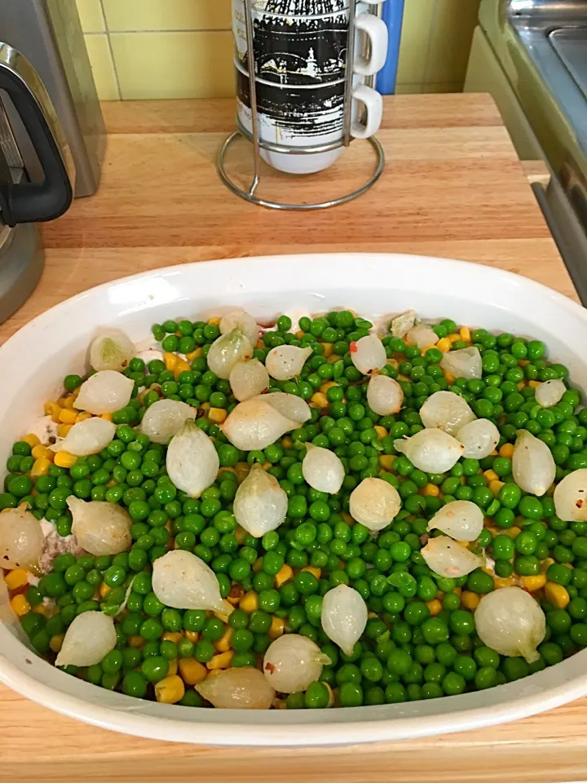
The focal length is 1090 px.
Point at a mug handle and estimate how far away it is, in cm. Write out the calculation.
Location: (375, 42)
Edges: (370, 75), (373, 15)
Size in the image = √((373 - 370)² + (75 - 15)²) = 60 px
Physical size ≈ 4.5 cm
Distance = focal length × physical size / size in the image = 1090 × 4.5 / 60 = 81.8 cm
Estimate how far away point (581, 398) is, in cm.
80.4
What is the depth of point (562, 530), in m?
0.743
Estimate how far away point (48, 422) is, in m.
0.797
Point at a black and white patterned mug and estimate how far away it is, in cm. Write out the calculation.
Location: (306, 119)
Edges: (238, 116), (380, 122)
Size in the image = √((380 - 238)² + (122 - 116)²) = 142 px
Physical size ≈ 11.1 cm
Distance = focal length × physical size / size in the image = 1090 × 11.1 / 142 = 85.2 cm
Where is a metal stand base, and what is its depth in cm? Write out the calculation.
Location: (296, 207)
Edges: (222, 181), (376, 181)
Size in the image = 376 - 222 = 154 px
Physical size ≈ 12.8 cm
Distance = focal length × physical size / size in the image = 1090 × 12.8 / 154 = 90.6 cm
